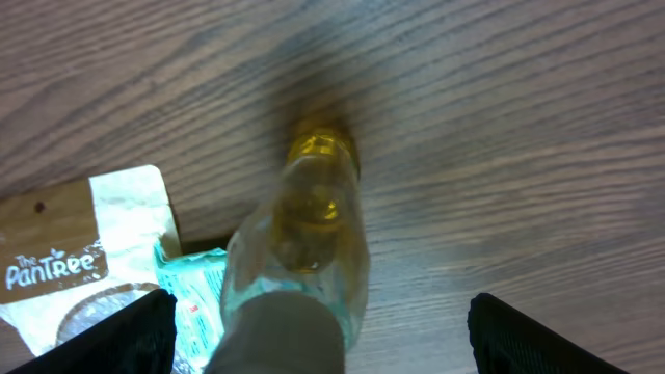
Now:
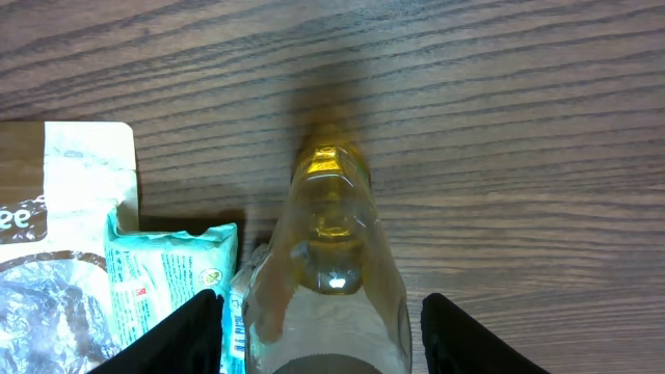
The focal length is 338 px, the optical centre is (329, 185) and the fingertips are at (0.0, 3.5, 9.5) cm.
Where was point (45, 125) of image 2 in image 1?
[90, 180]
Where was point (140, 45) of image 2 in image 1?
[151, 95]
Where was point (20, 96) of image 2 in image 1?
[66, 161]
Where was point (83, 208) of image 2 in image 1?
[133, 245]
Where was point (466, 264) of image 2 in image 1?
[487, 231]
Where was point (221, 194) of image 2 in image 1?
[245, 210]
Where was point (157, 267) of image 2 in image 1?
[202, 284]
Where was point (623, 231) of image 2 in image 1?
[646, 167]
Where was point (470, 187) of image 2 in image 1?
[472, 157]
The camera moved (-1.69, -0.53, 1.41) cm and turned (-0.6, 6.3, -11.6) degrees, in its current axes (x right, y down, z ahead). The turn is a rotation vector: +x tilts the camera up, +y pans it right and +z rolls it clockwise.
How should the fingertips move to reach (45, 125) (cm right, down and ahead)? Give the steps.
Same point in image 1: (90, 180)
Lens distortion: small
With the camera's turn undone = (90, 180) rotated by (0.6, -6.3, 11.6) degrees = (36, 120)
Disparity in x = 36 - 45 = -9 px, too small to triangulate
Depth: about 18.6 cm
Right of the camera: about -15.9 cm
Down from the camera: about -3.4 cm
Offset = (right, down, depth) - fingertips = (-15.9, -3.4, 18.6) - (0.0, 3.5, 9.5) = (-15.9, -6.9, 9.1) cm
If I closed now, would that point be between the fingertips? no
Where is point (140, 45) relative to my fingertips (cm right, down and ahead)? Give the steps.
Same point in image 1: (151, 95)
Lens distortion: small
With the camera's turn undone = (151, 95) rotated by (0.6, -6.3, 11.6) degrees = (124, 45)
Disparity in x = 124 - 140 = -16 px
Pixels from centre = 124 - 329 = -205 px
Depth = (focal length * move right - pixels from centre * move ahead) / disparity = (338 * (-1.69) - (-205) * 1.41) / (-16) = (-571.22 - (-289.05)) / (-16) = -282.17 / (-16) = 17.6 cm
Right of the camera: about -10.0 cm
Down from the camera: about -7.4 cm
Offset = (right, down, depth) - fingertips = (-10.0, -7.4, 17.6) - (0.0, 3.5, 9.5) = (-10.0, -10.9, 8.1) cm
If I closed now, would that point be between the fingertips? no
